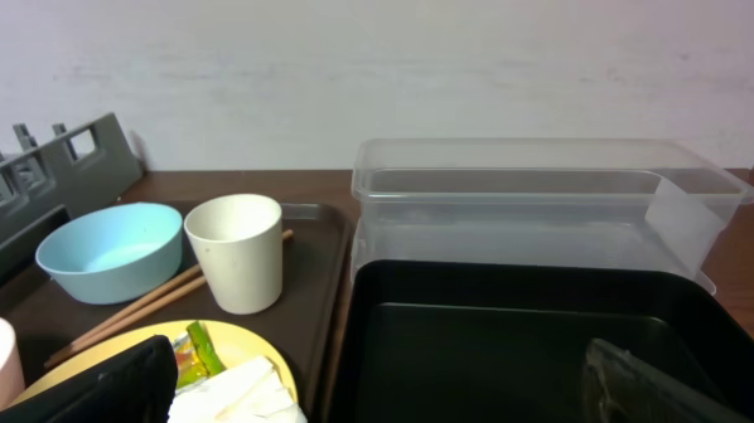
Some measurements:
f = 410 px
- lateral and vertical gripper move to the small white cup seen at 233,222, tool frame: left 12.2 centimetres; down 7.5 centimetres
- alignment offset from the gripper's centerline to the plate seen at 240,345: left 10.2 centimetres; down 14.2 centimetres
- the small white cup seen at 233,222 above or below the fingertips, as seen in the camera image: above
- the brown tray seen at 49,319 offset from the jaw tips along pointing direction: 20.6 centimetres
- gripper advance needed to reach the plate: 17.2 centimetres
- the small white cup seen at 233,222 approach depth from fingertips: 25.3 centimetres
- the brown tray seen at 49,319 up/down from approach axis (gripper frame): down 14.5 centimetres
